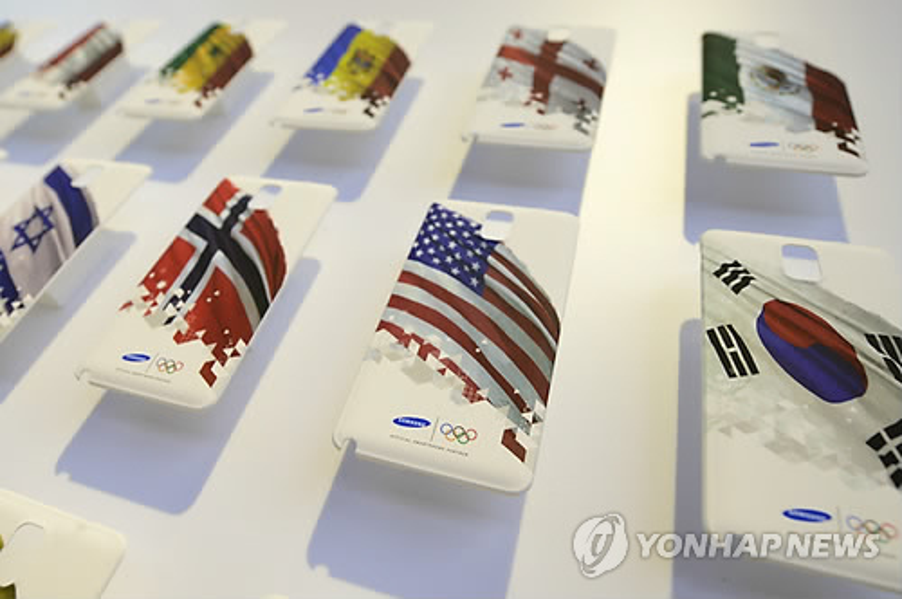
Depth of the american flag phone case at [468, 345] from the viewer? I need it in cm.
around 36.3 cm

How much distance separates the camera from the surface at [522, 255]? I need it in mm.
around 397 mm

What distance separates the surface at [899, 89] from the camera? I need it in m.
around 0.515 m

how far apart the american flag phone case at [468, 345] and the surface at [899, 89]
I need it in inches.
around 13.6 in

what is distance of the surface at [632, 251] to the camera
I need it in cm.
around 44.4 cm

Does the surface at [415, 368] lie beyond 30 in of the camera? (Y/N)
N

